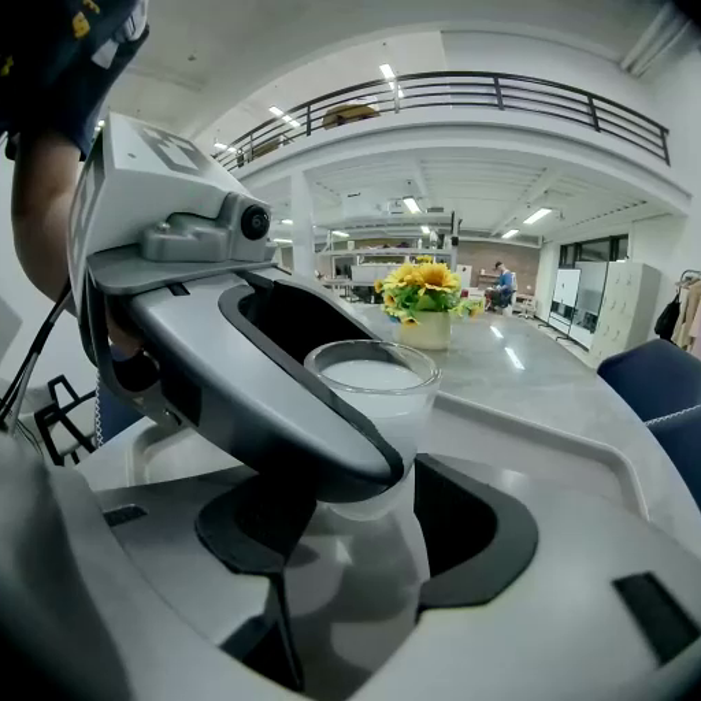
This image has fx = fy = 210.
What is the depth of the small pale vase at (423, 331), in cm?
42.8
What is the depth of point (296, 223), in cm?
263.5
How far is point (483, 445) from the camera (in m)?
0.154
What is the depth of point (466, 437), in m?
0.166
